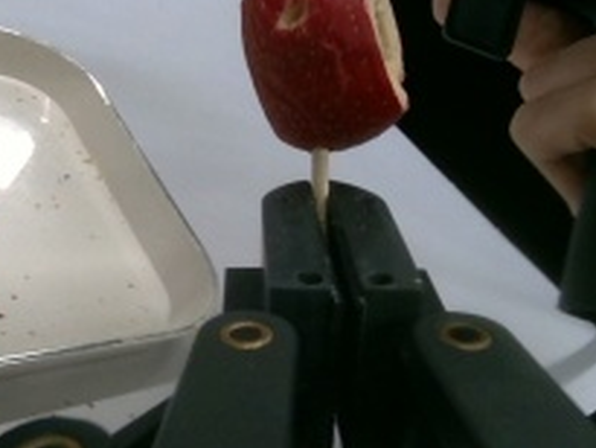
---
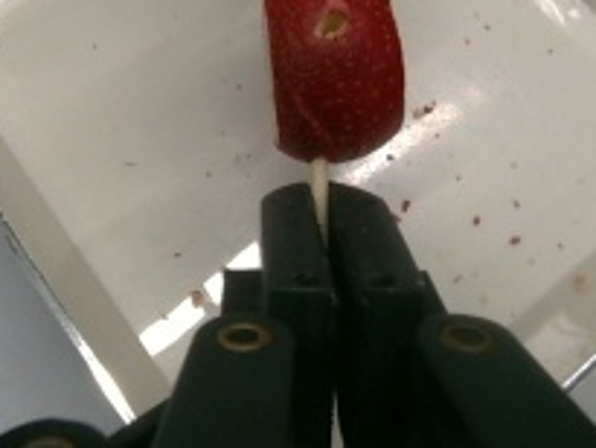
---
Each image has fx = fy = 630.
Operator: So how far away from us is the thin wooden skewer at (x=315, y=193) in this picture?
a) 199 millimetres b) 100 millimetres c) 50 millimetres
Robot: b)
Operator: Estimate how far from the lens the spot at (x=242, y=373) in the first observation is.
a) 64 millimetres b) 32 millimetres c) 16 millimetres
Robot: a)
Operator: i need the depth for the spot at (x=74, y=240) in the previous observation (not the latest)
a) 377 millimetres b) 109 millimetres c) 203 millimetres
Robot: c)
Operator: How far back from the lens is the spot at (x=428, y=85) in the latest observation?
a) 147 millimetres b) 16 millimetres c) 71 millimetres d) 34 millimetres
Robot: a)
